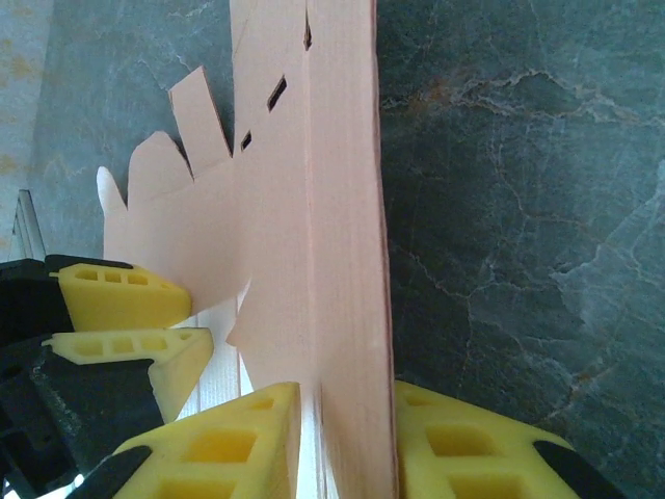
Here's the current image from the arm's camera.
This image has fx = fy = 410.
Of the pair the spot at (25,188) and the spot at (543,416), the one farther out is the spot at (25,188).
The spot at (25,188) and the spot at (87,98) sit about 313 millimeters from each other.
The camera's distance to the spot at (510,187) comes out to 104 millimeters.
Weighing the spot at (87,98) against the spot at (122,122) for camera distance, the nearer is the spot at (122,122).
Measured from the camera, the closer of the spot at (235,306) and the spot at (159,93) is the spot at (235,306).
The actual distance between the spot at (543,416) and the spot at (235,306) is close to 129 millimeters.
